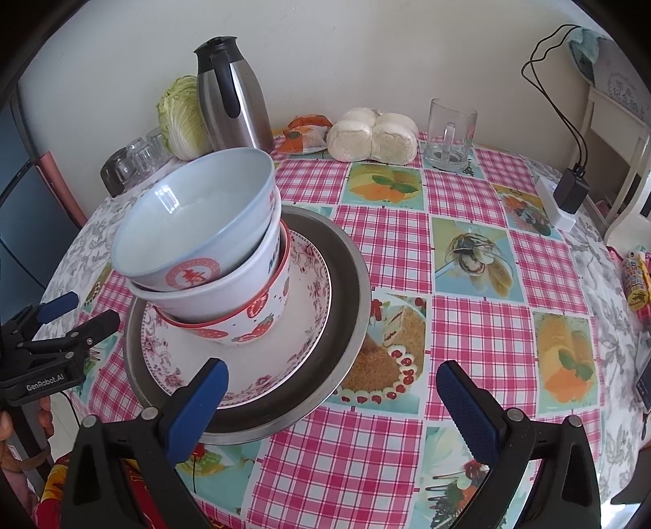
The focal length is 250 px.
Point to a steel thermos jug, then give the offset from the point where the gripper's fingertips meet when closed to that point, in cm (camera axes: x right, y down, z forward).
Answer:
(232, 106), offset (-15.3, -31.8, 16.3)

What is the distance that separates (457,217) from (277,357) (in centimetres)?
27.8

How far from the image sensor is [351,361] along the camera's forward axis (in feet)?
0.48

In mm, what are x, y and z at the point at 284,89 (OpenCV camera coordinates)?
(-108, -465, 445)

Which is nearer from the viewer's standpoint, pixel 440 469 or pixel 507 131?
pixel 440 469

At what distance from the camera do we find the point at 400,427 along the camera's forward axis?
6.89 inches

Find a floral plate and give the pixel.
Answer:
[301,350]

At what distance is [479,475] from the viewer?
0.14 meters

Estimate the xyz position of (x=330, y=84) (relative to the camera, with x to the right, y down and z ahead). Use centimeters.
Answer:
(0.2, -45.4, 42.3)

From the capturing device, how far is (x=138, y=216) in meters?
0.13

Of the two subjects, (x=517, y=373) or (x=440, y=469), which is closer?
(x=440, y=469)

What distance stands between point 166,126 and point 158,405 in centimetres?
54.2

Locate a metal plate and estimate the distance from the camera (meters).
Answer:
[350, 301], 0.178 meters

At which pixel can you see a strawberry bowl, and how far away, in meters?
(261, 318), 0.156 meters

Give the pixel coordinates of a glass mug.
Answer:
[450,134]

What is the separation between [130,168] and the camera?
475 millimetres

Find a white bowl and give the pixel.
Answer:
(220, 297)

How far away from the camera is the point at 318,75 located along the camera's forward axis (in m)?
0.41

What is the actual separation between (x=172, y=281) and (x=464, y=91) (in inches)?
24.47

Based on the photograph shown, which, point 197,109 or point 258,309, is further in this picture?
point 197,109

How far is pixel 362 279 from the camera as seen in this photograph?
18.4 centimetres

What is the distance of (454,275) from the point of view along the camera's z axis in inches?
9.78

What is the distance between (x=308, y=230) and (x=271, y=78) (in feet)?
1.60
